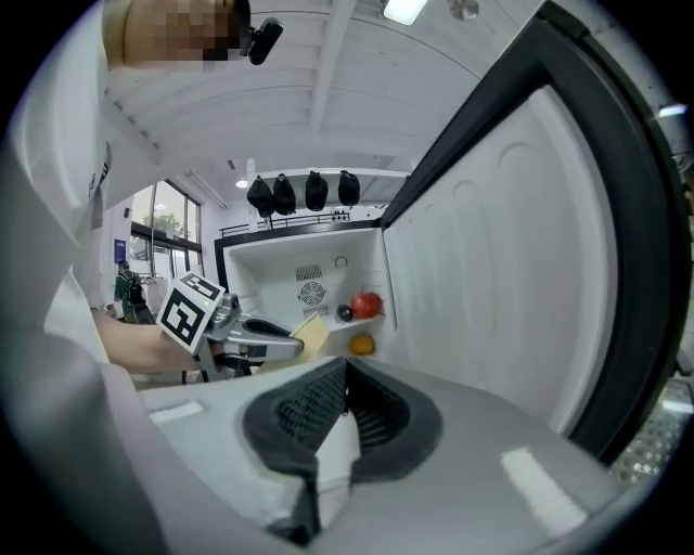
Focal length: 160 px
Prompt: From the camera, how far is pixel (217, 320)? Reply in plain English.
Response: 16.9cm.

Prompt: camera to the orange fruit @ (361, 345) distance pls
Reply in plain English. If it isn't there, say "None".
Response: That's 55.6cm.

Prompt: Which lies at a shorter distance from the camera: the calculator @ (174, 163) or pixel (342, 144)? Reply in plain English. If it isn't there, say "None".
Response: None

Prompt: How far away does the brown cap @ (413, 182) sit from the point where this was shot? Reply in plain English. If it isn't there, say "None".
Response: None

